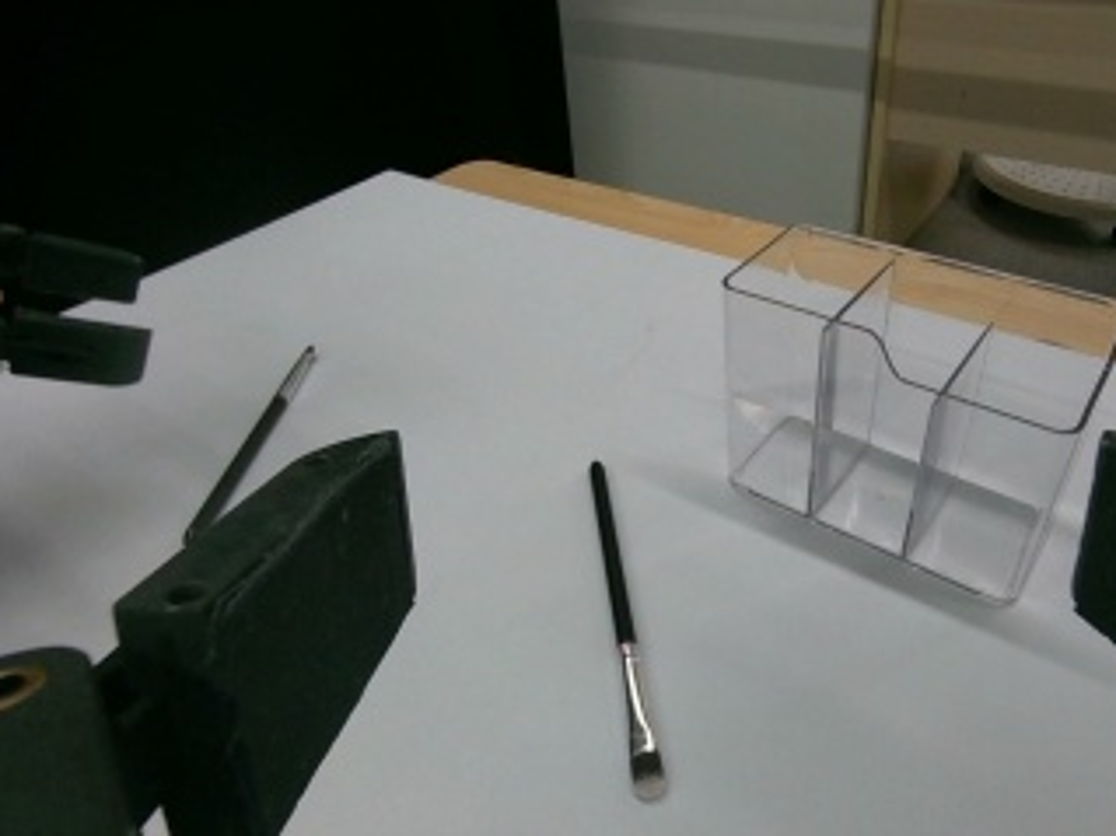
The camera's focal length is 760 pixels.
To pick up the organizer at pixel [935, 414], how wide is it across?
=> 12 cm
